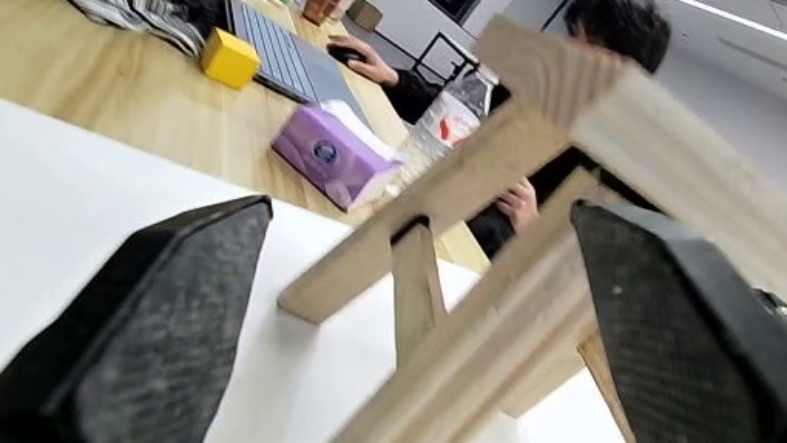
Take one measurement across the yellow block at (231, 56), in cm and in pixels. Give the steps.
Real span: about 5.6 cm
Opposite edges: (219, 80), (240, 39)
Apparent span = sqrt((240 - 219)^2 + (80 - 39)^2) = 46 px
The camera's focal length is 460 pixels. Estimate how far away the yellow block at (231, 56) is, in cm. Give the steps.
Depth = focal length * real span / apparent span = 460 * 5.6 / 46 = 56.0 cm
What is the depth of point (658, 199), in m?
0.12
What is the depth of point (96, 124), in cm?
37.2
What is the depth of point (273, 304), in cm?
32.9
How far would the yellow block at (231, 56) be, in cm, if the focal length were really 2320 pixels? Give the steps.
Depth = focal length * real span / apparent span = 2320 * 5.6 / 46 = 282.4 cm
